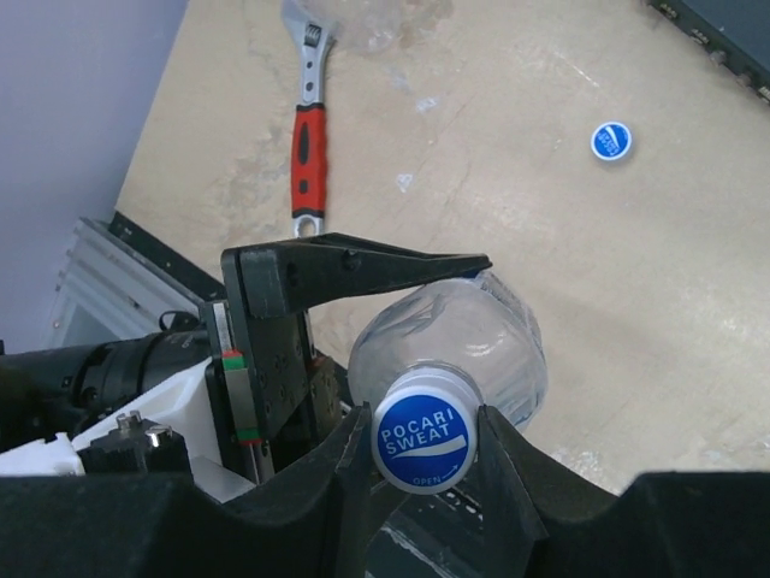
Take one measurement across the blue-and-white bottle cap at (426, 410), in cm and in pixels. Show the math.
True size ≈ 3.2 cm
Edges: (419, 492), (430, 366)
Apparent size = √((430 - 419)² + (492 - 366)²) = 126 px
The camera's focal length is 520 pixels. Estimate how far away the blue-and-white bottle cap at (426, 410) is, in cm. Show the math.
Depth = focal length × true size / apparent size = 520 × 3.2 / 126 = 13.2 cm
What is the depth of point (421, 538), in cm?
46.0
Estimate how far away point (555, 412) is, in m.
0.420
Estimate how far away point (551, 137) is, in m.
0.421
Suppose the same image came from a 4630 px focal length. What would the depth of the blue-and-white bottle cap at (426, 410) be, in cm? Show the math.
Depth = focal length × true size / apparent size = 4630 × 3.2 / 126 = 117.6 cm
